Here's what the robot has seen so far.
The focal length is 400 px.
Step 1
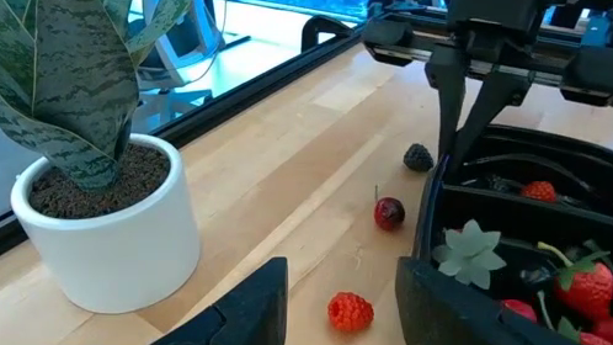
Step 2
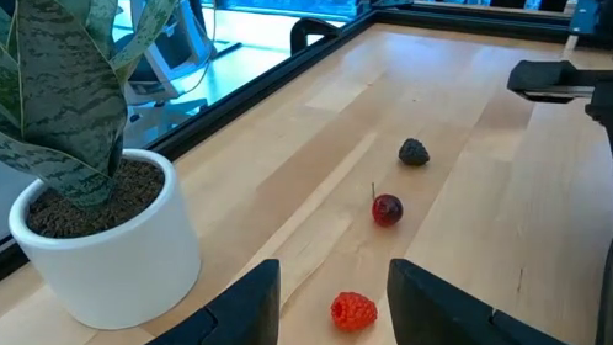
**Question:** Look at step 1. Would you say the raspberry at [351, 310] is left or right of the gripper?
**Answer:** right

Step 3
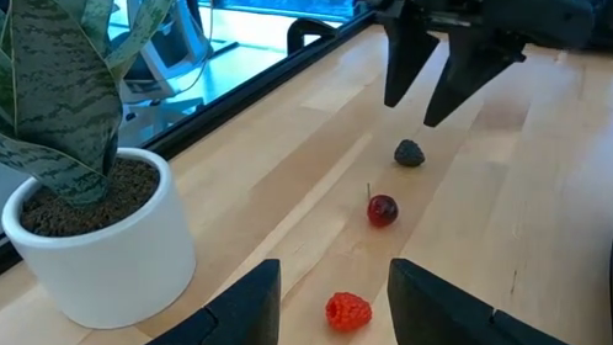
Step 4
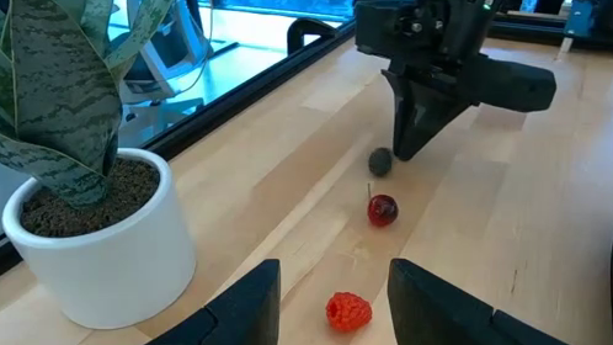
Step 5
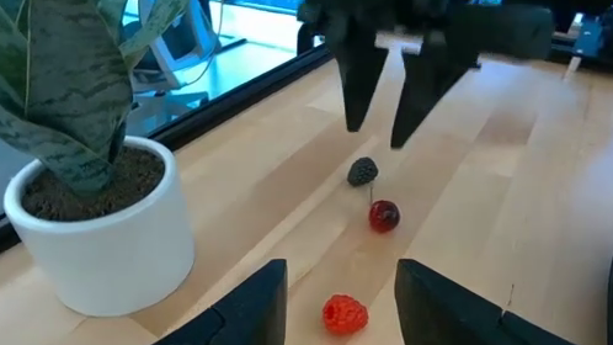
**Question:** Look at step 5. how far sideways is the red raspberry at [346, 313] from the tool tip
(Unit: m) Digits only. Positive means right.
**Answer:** 0.017

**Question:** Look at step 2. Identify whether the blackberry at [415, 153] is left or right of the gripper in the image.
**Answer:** right

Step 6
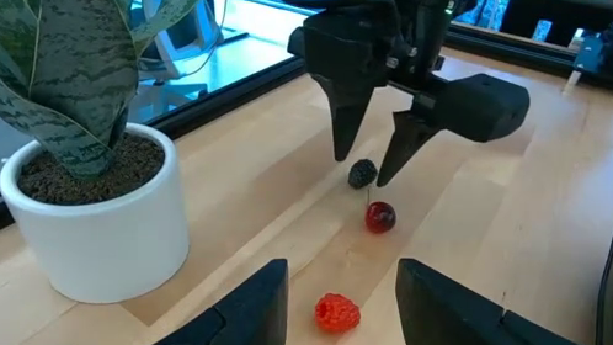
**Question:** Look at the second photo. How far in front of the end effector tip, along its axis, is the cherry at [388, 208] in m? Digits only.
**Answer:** 0.182

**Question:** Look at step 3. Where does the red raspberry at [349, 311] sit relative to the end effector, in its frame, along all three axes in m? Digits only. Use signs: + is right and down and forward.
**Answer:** 0.018, 0.078, 0.100

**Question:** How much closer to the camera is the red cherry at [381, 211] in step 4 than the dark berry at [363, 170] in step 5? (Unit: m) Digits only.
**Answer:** 0.052

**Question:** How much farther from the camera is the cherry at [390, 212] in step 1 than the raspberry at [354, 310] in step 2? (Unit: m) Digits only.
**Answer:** 0.067

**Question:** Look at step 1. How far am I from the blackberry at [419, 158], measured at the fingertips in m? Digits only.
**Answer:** 0.272

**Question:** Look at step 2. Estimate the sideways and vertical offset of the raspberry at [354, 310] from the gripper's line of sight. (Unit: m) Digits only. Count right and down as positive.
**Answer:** 0.021, 0.077

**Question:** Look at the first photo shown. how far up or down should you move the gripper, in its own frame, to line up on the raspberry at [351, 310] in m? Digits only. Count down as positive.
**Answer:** 0.077

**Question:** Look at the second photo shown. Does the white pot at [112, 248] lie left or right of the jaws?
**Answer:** left

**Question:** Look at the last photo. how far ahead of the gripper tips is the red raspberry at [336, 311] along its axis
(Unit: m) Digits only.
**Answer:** 0.100

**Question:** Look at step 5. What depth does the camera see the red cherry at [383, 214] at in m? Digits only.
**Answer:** 0.297

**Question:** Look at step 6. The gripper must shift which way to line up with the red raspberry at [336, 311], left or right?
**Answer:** right

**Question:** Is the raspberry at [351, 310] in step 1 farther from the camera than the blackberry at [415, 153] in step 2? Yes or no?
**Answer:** No

